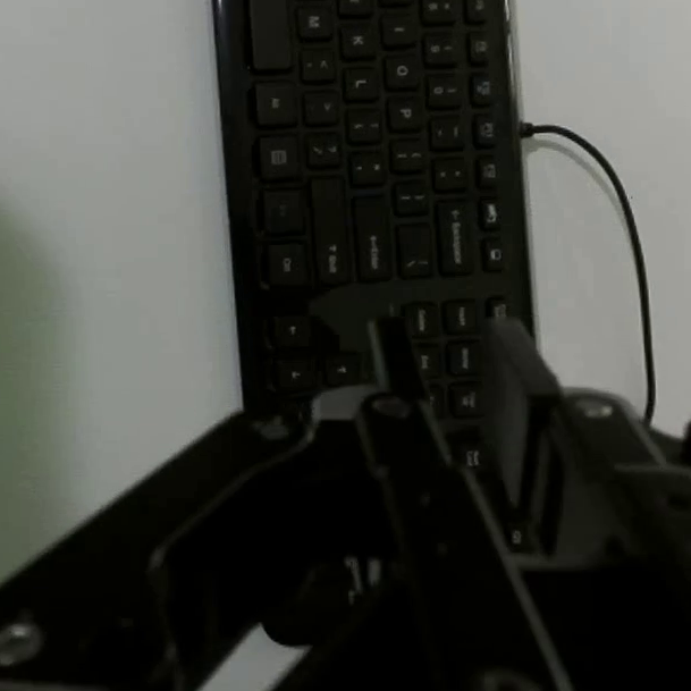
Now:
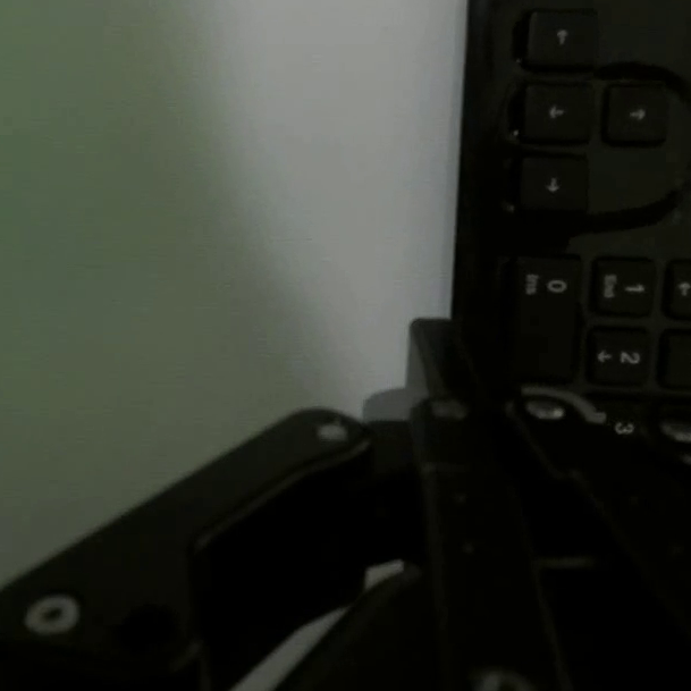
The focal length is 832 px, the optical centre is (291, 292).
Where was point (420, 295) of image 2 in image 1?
hidden
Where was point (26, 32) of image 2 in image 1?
out of view
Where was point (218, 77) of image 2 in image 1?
[84, 374]
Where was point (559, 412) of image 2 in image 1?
on the gripper
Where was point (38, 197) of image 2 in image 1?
out of view
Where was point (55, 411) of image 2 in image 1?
out of view
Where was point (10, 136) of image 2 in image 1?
out of view
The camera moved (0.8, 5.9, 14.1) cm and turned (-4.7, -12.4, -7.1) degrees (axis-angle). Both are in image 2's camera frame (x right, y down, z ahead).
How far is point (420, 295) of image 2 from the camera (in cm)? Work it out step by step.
Same point in image 1: hidden, so can't triangulate
Estimated depth ~ 23.8 cm
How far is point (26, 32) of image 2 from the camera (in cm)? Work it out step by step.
Same point in image 1: out of view, so can't triangulate
Estimated depth ~ 23.4 cm
